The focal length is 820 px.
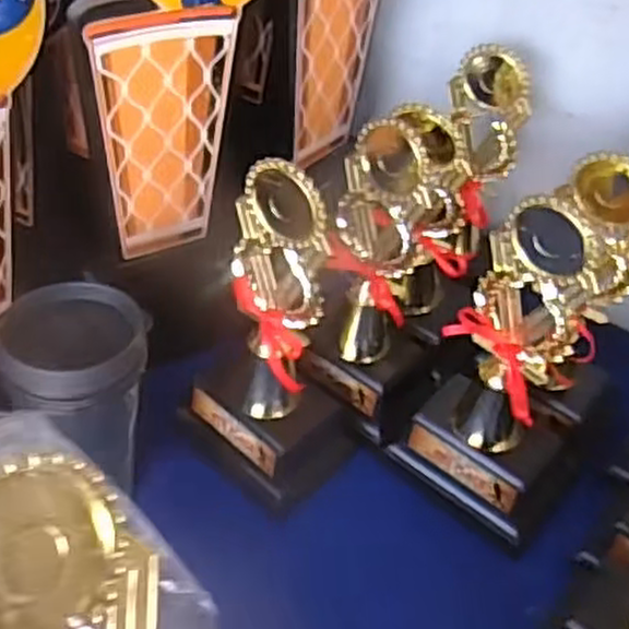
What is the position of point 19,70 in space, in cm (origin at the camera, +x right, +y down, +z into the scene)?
(-18.2, -15.1, 49.1)

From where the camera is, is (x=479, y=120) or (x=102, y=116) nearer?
(x=102, y=116)

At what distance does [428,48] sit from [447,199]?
206mm

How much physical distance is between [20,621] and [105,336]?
264mm

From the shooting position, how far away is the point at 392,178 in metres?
0.55

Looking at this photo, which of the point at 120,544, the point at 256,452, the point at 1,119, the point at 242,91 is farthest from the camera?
the point at 242,91

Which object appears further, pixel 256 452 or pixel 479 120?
pixel 479 120

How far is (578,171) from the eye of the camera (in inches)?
21.43

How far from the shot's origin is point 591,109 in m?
0.69

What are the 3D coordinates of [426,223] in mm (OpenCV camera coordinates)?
(85, -70, 622)

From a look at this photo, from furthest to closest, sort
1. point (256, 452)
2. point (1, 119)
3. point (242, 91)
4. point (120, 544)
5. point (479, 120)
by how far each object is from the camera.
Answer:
point (242, 91) > point (479, 120) > point (256, 452) > point (1, 119) > point (120, 544)

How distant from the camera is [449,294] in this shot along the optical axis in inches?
26.93

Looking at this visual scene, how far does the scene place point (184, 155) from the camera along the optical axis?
1.958 feet

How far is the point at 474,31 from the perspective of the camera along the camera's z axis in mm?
700

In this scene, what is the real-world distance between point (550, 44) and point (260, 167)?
0.33 metres

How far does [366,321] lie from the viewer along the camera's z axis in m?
0.63

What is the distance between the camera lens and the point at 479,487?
59.5cm

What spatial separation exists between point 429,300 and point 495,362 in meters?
0.12

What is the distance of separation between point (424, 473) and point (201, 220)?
10.10 inches

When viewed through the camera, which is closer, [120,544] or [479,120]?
[120,544]

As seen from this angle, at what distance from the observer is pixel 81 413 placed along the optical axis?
0.48 meters

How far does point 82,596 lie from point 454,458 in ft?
1.27

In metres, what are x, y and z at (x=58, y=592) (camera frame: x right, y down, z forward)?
(-0.075, 0.080, 0.248)
